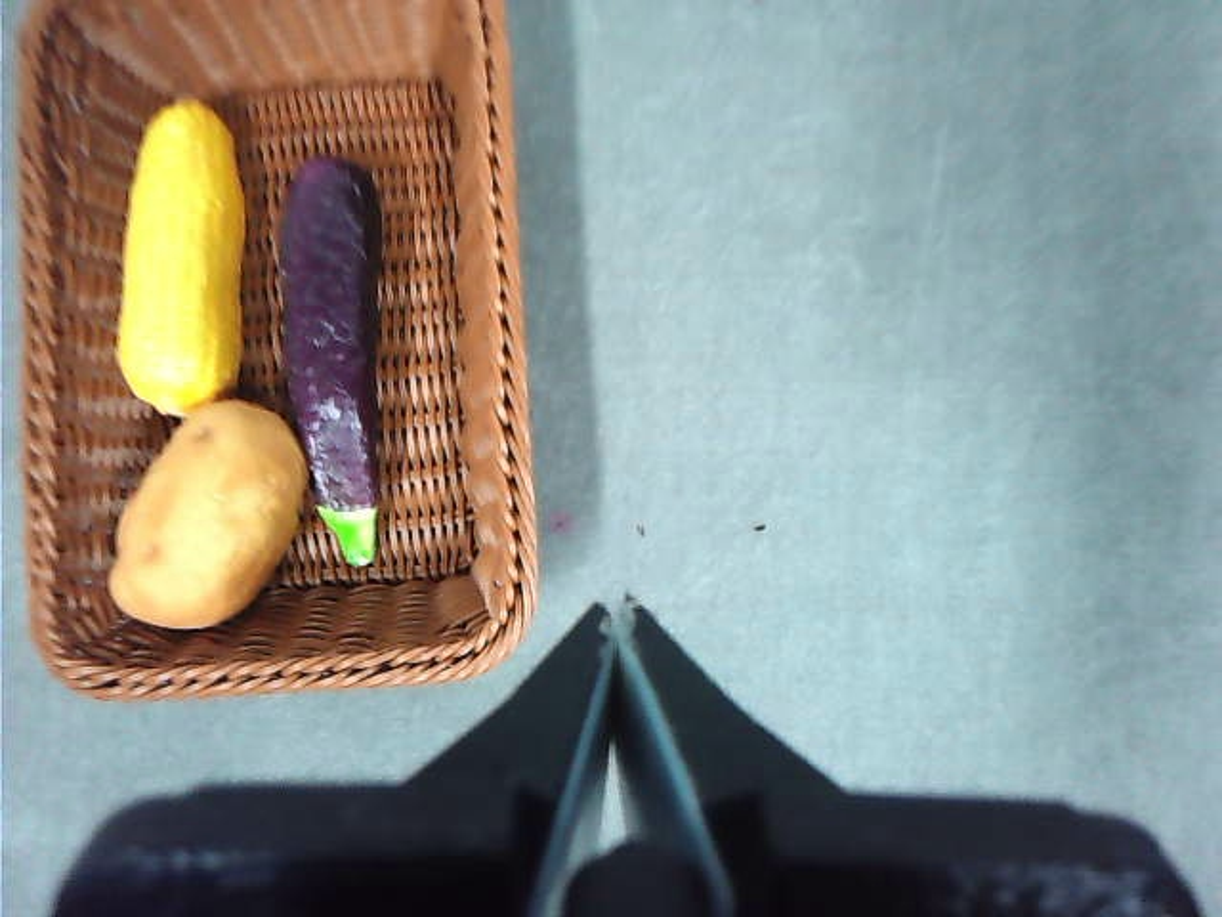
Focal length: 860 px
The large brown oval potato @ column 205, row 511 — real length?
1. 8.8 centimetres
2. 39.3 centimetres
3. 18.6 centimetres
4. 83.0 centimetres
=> 1
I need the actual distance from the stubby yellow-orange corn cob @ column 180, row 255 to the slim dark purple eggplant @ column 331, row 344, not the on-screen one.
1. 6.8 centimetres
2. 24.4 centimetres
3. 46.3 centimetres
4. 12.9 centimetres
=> 1
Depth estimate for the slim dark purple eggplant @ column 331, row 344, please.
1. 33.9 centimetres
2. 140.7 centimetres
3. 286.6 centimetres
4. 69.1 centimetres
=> 1
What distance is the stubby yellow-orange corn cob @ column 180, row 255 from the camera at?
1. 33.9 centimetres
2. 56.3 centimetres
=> 1
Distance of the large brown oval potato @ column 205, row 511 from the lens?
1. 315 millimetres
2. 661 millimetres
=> 1
